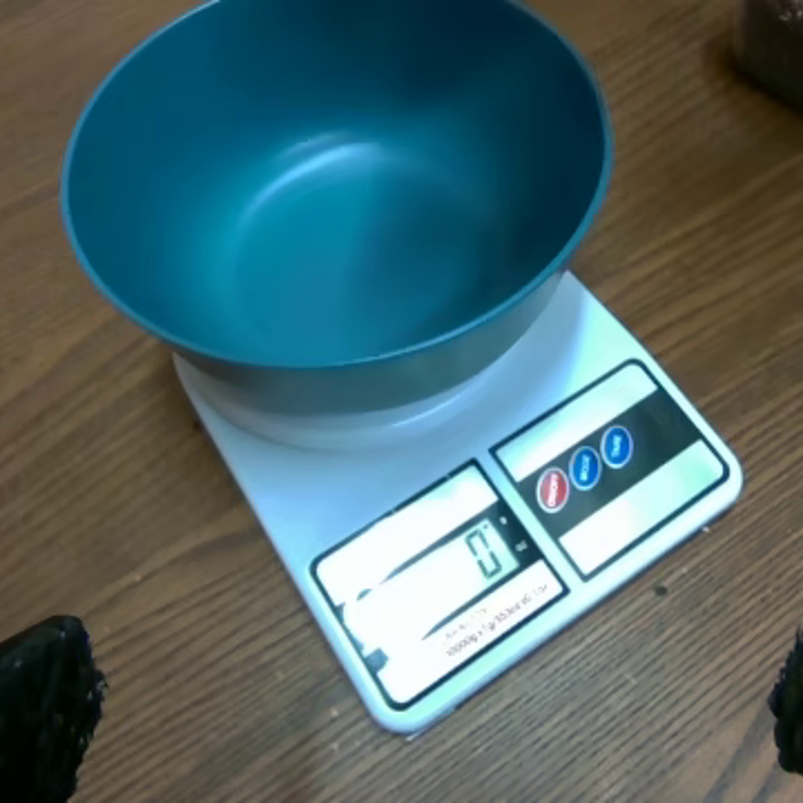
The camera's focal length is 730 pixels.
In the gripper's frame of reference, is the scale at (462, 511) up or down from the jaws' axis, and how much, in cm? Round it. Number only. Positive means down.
7
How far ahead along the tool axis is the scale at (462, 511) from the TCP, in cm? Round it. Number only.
14
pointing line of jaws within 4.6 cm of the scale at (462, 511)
no
